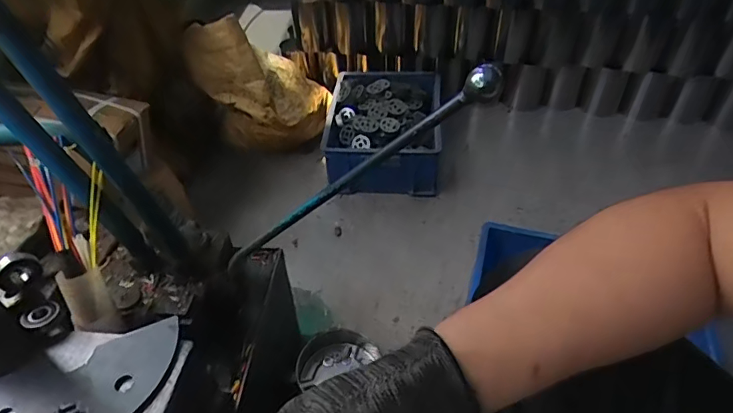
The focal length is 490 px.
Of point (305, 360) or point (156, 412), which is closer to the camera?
point (156, 412)

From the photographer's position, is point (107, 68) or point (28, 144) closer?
point (28, 144)

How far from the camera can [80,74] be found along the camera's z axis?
1.09 meters

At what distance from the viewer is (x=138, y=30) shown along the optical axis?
105.4 cm

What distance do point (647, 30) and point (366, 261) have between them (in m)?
1.19

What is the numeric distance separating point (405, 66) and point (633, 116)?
0.76 meters

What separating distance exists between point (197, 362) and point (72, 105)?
0.945 ft

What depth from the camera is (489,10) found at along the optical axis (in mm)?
1433

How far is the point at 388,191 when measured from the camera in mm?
1324

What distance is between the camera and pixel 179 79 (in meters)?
1.24

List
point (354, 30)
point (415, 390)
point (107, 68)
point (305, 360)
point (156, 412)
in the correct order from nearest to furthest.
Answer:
1. point (415, 390)
2. point (156, 412)
3. point (305, 360)
4. point (107, 68)
5. point (354, 30)

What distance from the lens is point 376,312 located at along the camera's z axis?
3.432 feet

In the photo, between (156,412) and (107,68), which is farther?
(107,68)

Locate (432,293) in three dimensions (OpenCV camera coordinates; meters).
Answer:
(0.143, 0.189, 1.071)

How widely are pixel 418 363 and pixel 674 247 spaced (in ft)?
0.69

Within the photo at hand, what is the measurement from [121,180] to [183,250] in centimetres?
13.7

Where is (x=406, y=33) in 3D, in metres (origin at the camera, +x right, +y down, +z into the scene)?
(0.123, -0.535, 1.525)

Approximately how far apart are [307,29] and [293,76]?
0.21m

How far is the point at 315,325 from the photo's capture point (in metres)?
1.04

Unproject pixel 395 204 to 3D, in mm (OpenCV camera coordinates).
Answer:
(77, -4, 1306)

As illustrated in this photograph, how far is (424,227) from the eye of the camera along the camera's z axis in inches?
48.92

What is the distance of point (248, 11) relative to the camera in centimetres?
242.1

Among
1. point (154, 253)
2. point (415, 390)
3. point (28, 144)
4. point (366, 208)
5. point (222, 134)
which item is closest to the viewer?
point (415, 390)
